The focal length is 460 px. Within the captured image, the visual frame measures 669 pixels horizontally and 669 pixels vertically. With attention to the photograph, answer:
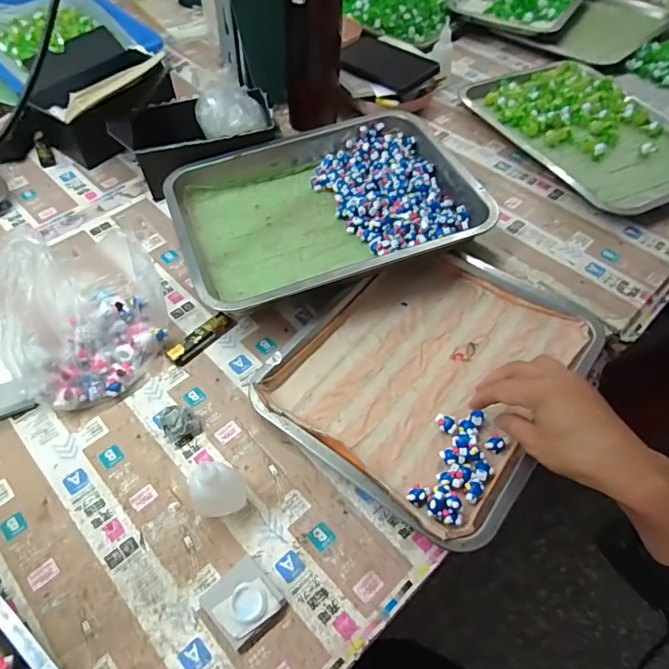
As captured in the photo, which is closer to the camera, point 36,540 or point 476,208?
point 36,540

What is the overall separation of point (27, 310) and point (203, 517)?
0.258 m

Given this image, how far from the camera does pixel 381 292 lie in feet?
1.781

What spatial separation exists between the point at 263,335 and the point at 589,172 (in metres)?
0.478

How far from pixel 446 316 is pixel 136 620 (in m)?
0.421

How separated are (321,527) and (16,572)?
0.253 meters

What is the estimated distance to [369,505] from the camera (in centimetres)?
39.2

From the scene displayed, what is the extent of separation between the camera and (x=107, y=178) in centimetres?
66.0

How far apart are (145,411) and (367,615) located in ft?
0.909

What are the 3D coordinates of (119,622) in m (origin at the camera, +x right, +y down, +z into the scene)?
(-0.168, 0.224, 0.326)

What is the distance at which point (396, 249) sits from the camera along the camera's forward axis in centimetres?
54.2

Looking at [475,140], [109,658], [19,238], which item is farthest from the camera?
[475,140]

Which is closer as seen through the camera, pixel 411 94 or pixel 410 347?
pixel 410 347

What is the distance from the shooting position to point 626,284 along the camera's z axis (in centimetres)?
52.9

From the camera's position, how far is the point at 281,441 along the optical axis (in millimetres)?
428

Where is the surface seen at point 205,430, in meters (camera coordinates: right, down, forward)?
(-0.126, 0.095, 0.430)

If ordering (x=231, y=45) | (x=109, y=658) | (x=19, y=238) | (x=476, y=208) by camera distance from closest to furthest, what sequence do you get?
(x=109, y=658), (x=19, y=238), (x=476, y=208), (x=231, y=45)

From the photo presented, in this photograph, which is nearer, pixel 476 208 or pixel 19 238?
pixel 19 238

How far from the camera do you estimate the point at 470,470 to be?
0.401 m

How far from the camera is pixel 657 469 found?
1.016ft

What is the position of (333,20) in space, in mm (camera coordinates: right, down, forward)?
(-3, -385, 611)

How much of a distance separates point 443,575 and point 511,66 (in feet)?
3.190

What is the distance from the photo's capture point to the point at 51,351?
441 millimetres
